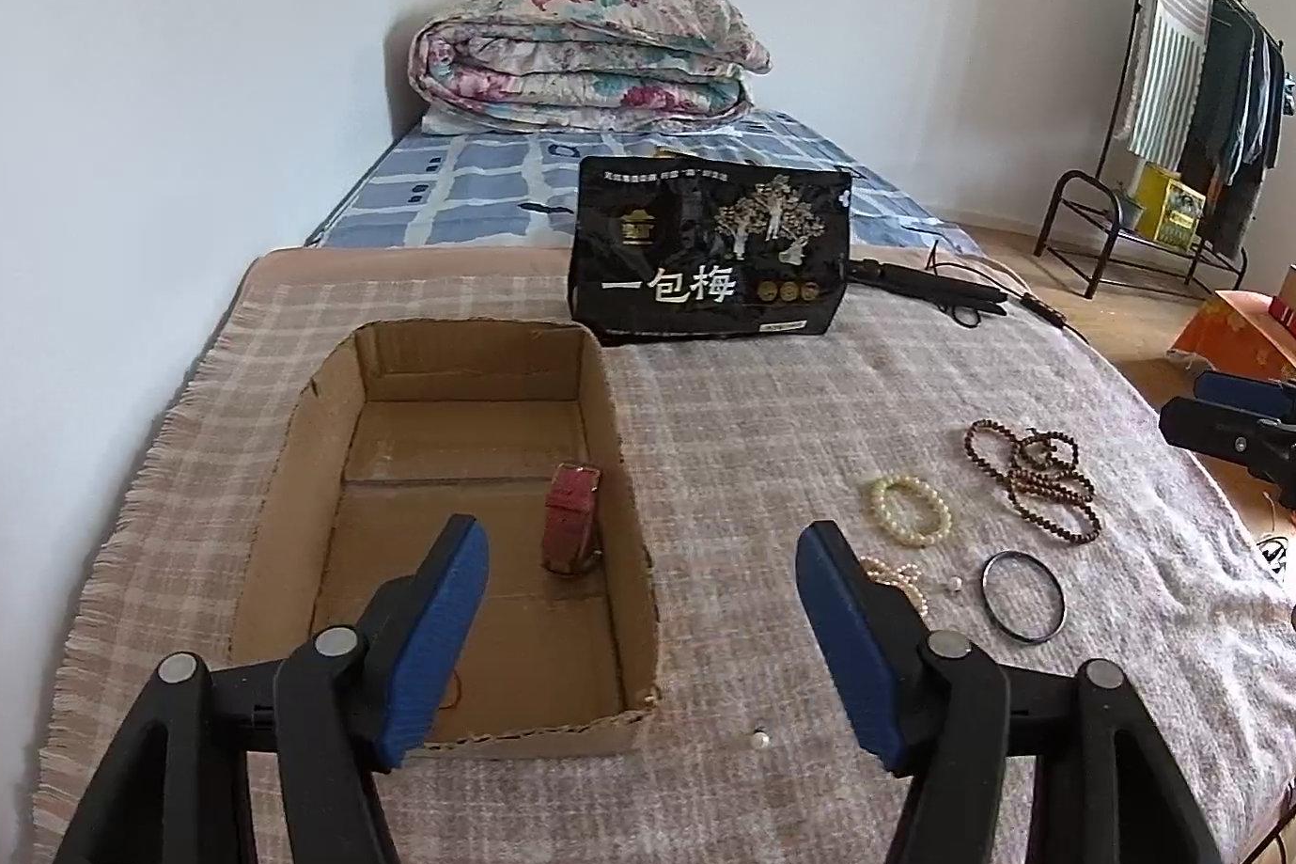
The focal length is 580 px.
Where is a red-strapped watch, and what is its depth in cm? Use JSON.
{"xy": [569, 539], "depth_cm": 25.9}
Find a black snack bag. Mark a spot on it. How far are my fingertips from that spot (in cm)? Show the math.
Where the fingertips would meet: pixel (636, 529), depth ≈ 13.1 cm
Black snack bag: pixel (683, 245), depth ≈ 44.6 cm
Ahead = object depth - fingertip depth = 44.6 - 13.1 = 31.5 cm
Right of the fingertips ≈ 3.6 cm
Down from the fingertips ≈ -13.9 cm
Straight-line distance = sqrt(ahead^2 + right^2 + down^2) = sqrt(31.5^2 + 3.6^2 + (-13.9)^2) = 34.6 cm
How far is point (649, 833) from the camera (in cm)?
18.8
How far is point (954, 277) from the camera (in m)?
0.66
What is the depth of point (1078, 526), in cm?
33.1
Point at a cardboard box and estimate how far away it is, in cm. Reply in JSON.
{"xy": [423, 419], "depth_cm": 37.0}
